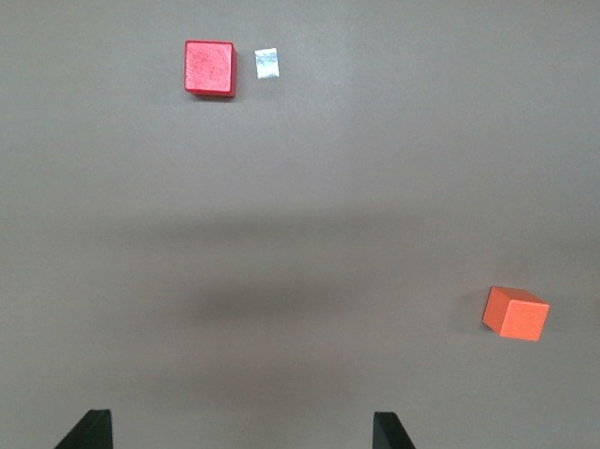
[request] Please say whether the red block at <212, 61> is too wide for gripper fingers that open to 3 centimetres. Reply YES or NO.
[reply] YES.
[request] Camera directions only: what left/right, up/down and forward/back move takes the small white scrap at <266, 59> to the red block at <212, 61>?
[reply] Left 5.5 centimetres / down 2.1 centimetres / back 4.5 centimetres.
